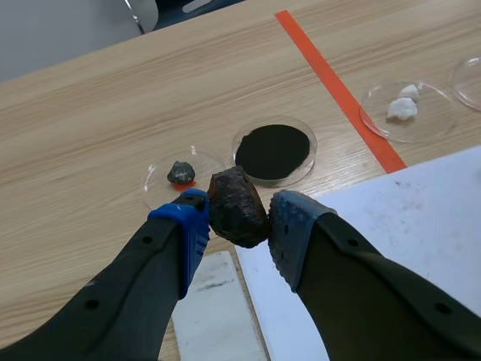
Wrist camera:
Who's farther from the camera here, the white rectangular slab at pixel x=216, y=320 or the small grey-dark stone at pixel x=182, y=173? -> small grey-dark stone
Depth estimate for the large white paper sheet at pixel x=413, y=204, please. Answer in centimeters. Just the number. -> 29.1
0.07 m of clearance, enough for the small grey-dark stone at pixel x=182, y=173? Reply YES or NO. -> YES
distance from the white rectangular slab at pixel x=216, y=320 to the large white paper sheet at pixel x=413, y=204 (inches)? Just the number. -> 7.8
